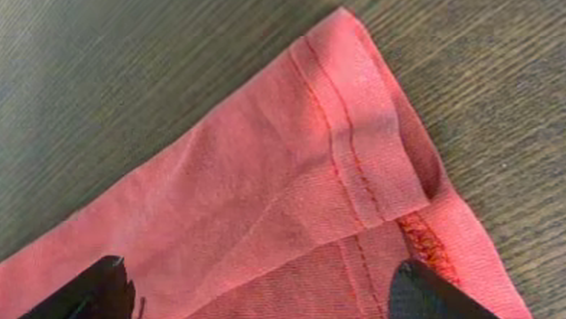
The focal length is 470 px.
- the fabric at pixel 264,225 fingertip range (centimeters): 4.7
